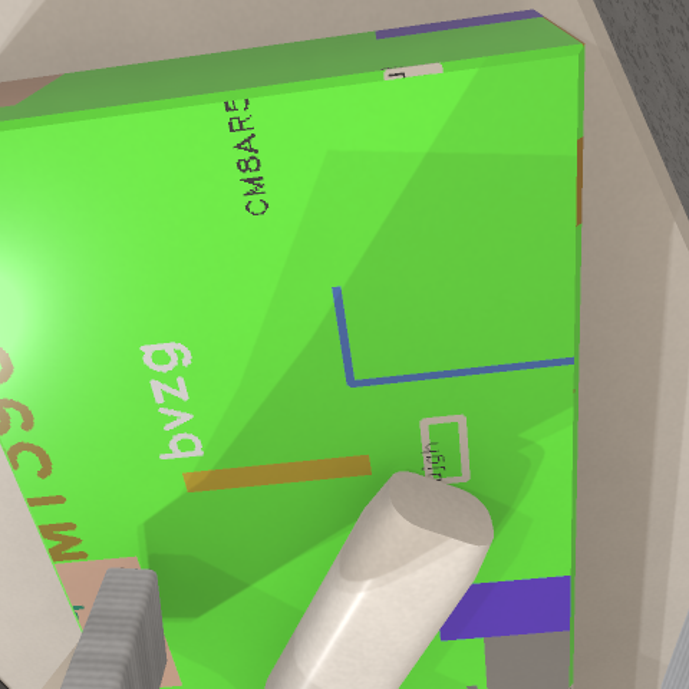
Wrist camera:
<question>If the hand keeps moving straight where it points, how far until the fingertips are level with the box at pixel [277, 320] (metres)?</question>
<answer>0.005</answer>
<question>Relative to my fingertips, how far to the side is the box (metres)? Count right as positive.</question>
<answer>-0.017</answer>
<question>With 0.07 metres more along my pointing direction, would I still be short of the spot at pixel [652, 224]? Yes or no?</question>
<answer>no</answer>
<question>Tell me the end-effector-frame translation to the plug. Use metres. Use signs: + is right and down and forward.</question>
<answer>[-0.004, -0.013, -0.005]</answer>
<question>Along the gripper's axis, how far is the spot at pixel [381, 310] ahead of the jaws (metres)?</question>
<answer>0.006</answer>
<question>How should I move — left/right, up/down — so the gripper aims at the spot at pixel [381, 310] (metres)? Use signs: + is right and down.</question>
<answer>[-0.006, -0.045]</answer>
<question>Looking at the image, how far left or right of the fingertips is the spot at pixel [652, 224] (metres)? Use signs: + is right.</question>
<answer>0.032</answer>
